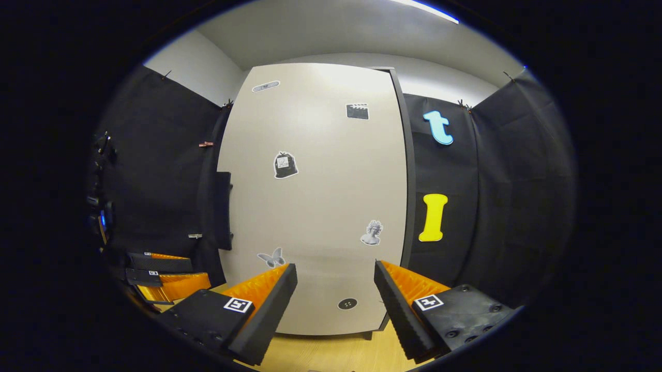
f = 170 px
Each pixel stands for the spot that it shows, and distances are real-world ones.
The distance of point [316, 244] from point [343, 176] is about 16.0 centimetres.
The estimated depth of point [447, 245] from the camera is 75.0 centimetres.
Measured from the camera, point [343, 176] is 31.3 centimetres away.
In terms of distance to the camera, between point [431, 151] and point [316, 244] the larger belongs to point [431, 151].
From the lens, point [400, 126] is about 30.5 centimetres away.
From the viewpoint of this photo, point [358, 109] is 31.9 centimetres away.
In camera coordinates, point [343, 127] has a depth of 31.8 centimetres.
